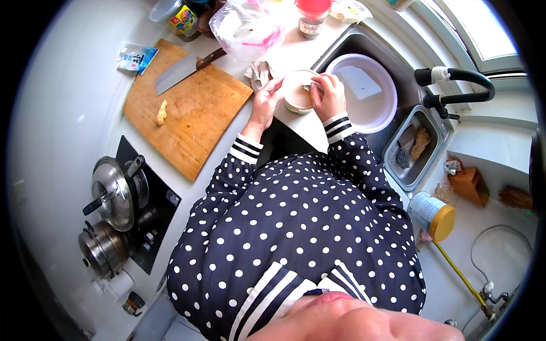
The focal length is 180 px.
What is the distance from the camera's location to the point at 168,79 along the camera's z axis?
45.0cm

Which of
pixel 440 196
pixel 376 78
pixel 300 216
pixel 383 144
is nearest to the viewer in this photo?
pixel 300 216

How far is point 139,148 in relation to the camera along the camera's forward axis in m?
0.564

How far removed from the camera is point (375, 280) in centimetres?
15.9

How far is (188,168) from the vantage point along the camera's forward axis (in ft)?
1.698

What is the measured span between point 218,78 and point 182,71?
0.472ft

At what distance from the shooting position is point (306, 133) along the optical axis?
509 millimetres

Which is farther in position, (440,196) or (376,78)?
(376,78)

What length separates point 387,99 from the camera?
0.589 meters

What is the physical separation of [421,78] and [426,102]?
303 millimetres

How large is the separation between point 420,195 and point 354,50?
0.734 meters

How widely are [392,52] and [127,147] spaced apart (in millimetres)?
1179

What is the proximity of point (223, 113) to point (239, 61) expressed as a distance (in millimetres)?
170

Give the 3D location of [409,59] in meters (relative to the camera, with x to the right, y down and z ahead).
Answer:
(0.504, -0.435, 0.405)

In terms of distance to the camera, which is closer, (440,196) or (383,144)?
(440,196)

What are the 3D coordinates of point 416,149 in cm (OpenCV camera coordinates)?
(59.7, -10.5, 56.2)

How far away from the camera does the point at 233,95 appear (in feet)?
1.515

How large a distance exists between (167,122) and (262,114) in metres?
0.372

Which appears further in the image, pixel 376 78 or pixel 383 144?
pixel 383 144

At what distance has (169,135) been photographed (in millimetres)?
501

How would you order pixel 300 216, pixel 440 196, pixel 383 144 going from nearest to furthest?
pixel 300 216 < pixel 440 196 < pixel 383 144

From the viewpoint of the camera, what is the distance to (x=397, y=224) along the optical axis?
0.810ft

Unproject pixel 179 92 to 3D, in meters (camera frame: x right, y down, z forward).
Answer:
(-0.320, -0.270, 0.468)
